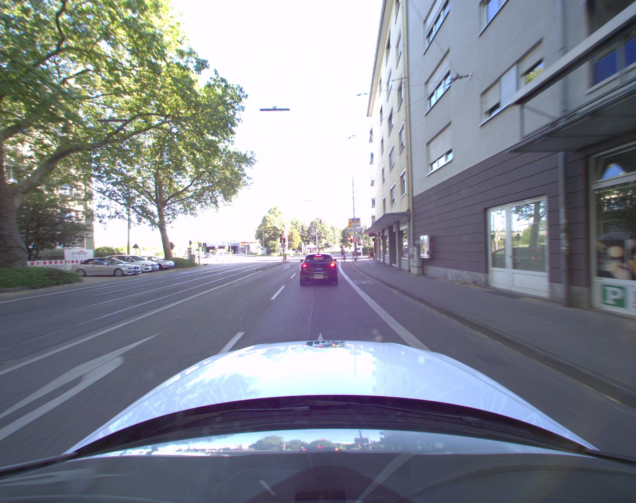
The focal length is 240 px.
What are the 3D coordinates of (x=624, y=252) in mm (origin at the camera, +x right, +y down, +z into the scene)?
(5336, 34, 4204)

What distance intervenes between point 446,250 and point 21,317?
43.5ft

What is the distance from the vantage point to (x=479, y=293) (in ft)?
22.1

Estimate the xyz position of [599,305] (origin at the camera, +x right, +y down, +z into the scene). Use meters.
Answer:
(5.34, 1.06, 4.59)

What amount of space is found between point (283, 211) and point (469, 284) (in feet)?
226

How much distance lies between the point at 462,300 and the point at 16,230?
20.9 meters

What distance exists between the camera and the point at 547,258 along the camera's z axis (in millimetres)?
5473

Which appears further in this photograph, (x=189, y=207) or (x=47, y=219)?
(x=189, y=207)

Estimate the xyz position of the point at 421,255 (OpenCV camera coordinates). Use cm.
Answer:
(469, 26, 1131)

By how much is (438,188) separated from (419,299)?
17.8 feet

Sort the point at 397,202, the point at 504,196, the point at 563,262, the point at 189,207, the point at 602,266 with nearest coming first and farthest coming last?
the point at 602,266, the point at 563,262, the point at 504,196, the point at 397,202, the point at 189,207

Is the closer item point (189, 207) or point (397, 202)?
point (397, 202)

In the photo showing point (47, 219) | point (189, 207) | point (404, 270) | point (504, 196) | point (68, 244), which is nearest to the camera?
point (504, 196)

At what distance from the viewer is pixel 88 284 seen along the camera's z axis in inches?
568

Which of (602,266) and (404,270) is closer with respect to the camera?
(602,266)

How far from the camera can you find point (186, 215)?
32621 millimetres

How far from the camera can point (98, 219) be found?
24.2 meters

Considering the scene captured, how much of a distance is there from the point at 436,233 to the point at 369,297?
480 cm

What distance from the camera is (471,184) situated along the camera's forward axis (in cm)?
799

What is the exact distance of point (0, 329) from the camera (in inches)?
199

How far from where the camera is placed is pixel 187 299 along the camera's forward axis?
7.93m

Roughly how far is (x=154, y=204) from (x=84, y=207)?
733 centimetres

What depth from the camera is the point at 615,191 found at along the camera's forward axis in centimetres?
838
